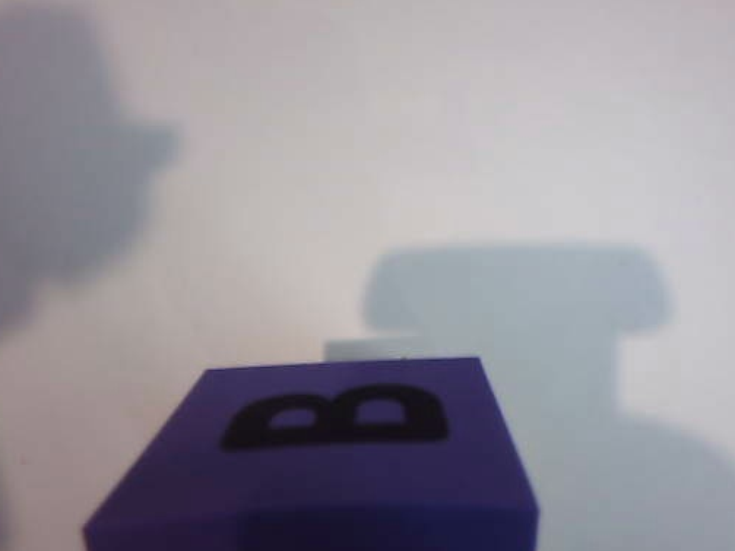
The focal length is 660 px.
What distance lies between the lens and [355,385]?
10.9 centimetres

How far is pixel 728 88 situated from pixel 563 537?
138 millimetres

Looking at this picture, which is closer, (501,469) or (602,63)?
(501,469)

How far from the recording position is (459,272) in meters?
0.20

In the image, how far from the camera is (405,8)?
0.22m

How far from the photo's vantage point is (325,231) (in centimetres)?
20.4

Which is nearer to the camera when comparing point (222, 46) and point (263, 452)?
point (263, 452)

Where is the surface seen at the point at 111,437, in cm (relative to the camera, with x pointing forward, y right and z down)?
(20.1, -7.5, 4.8)

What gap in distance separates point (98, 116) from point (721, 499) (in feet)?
0.72

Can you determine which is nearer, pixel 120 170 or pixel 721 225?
pixel 721 225

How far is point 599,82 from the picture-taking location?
0.20 m

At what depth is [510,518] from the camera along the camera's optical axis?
0.247ft

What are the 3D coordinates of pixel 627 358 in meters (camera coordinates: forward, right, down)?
(0.181, 0.073, 0.023)

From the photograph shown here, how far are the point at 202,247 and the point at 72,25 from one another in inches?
3.67

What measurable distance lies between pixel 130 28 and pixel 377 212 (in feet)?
0.35

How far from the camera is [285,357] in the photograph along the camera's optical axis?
0.20 metres

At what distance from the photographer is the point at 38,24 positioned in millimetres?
237

